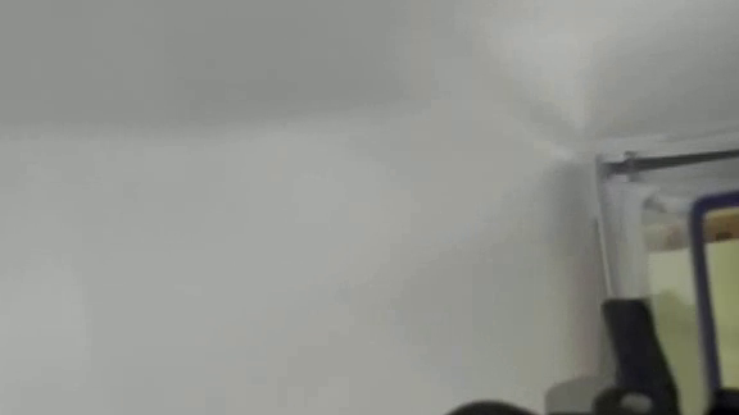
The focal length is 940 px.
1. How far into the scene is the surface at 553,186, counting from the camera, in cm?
25 cm
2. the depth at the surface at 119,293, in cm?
21 cm
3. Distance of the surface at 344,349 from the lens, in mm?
229 mm
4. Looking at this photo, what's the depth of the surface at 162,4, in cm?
21 cm
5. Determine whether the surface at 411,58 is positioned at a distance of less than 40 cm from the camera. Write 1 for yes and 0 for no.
1
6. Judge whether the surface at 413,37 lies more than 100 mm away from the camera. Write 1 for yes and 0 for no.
1
